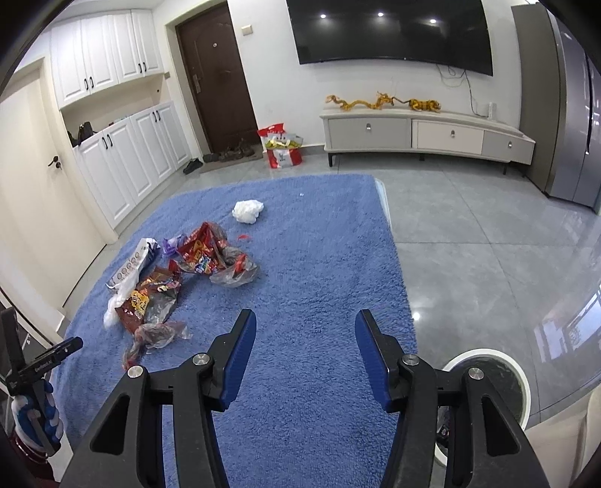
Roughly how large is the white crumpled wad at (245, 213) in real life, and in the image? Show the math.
Physical size ≈ 4.6 cm
Opposite edges: (240, 223), (253, 199)
Apparent size = sqrt((253 - 240)^2 + (223 - 199)^2) = 27 px
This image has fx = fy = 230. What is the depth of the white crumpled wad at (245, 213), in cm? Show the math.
Depth = focal length * physical size / apparent size = 230 * 4.6 / 27 = 39.2 cm
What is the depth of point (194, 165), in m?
2.365
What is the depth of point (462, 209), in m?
1.036
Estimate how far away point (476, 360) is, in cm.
32.7
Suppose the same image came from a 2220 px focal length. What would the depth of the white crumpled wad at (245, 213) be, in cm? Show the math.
Depth = focal length * physical size / apparent size = 2220 * 4.6 / 27 = 378.2 cm
